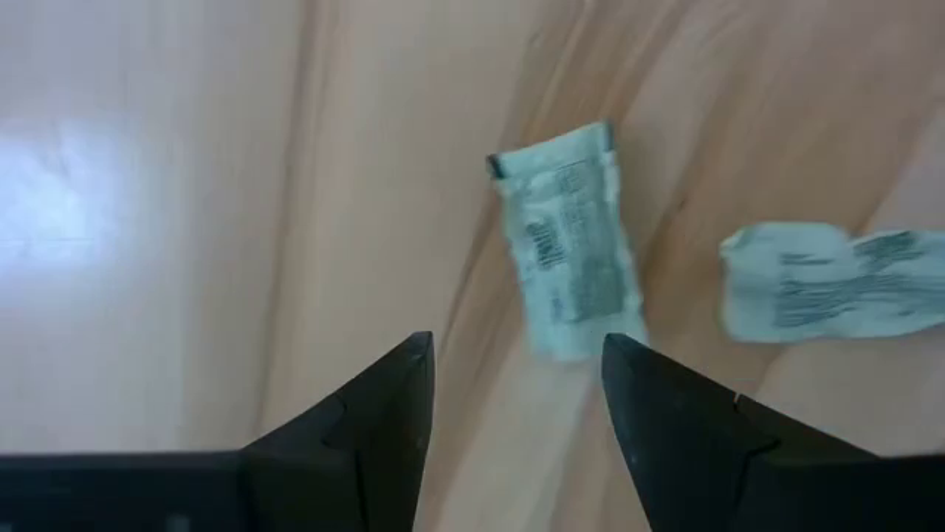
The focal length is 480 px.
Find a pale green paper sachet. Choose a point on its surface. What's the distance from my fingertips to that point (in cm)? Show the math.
Where the fingertips would meet: at (520, 354), depth: about 11.0 cm
Pale green paper sachet: at (555, 176), depth: about 11.3 cm
Forward = object depth - fingertip depth = 11.3 - 11.0 = 0.3 cm
Right of the fingertips: about 0.9 cm
Down from the fingertips: about -4.1 cm
Straight-line distance = sqrt(forward^2 + right^2 + down^2) = sqrt(0.3^2 + 0.9^2 + (-4.1)^2) = 4.2 cm
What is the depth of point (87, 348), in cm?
17.5
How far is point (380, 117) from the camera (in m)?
0.125
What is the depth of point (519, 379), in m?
0.142
